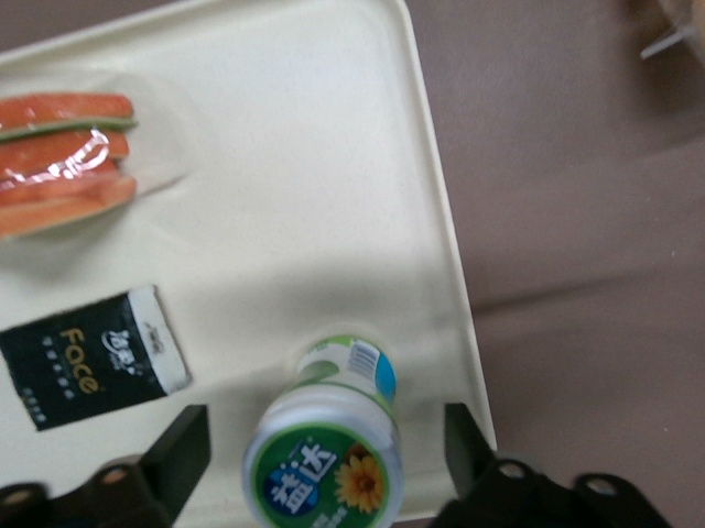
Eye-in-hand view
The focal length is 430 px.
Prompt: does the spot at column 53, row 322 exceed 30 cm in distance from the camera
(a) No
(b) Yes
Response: (a)

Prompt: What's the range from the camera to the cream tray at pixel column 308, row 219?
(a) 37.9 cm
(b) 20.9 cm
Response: (b)

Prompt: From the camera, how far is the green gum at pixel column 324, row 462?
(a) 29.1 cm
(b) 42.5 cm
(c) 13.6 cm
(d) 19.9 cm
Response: (c)

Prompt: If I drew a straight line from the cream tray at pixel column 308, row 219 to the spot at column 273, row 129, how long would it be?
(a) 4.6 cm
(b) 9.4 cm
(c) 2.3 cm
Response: (a)

